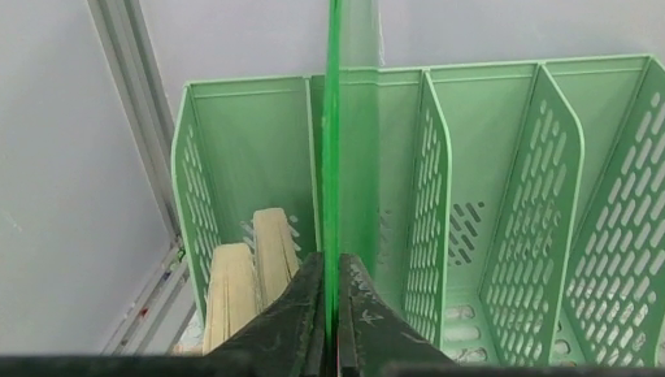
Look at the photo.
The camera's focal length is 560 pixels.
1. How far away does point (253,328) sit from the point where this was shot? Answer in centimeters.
9.2 cm
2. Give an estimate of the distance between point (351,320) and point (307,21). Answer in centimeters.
39.1 cm
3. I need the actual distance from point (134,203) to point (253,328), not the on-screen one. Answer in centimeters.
52.5 cm
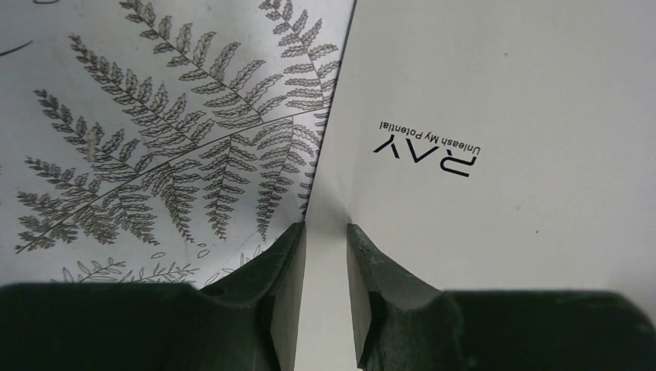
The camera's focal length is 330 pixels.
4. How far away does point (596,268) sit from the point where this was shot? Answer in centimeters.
19.0 cm
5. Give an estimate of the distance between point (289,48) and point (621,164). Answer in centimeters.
17.8 cm
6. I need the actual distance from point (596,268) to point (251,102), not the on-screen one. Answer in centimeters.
21.1 cm
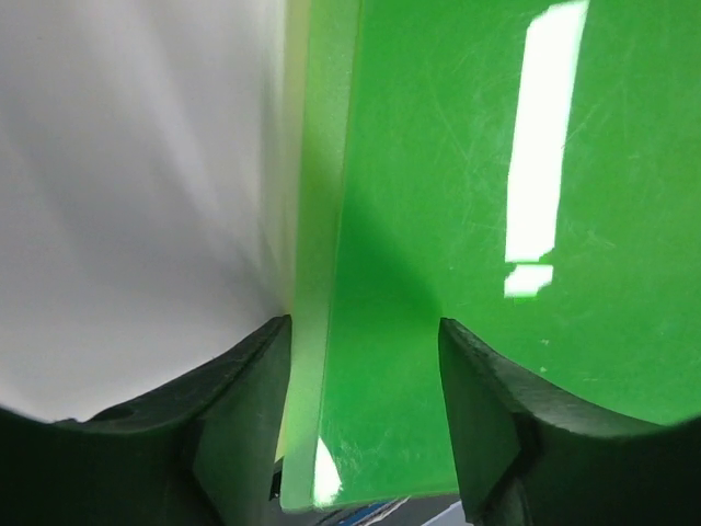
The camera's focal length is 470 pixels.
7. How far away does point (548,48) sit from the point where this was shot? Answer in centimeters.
11.4 cm
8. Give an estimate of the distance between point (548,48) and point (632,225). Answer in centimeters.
6.3 cm
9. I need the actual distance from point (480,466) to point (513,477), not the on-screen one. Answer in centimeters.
2.3 cm
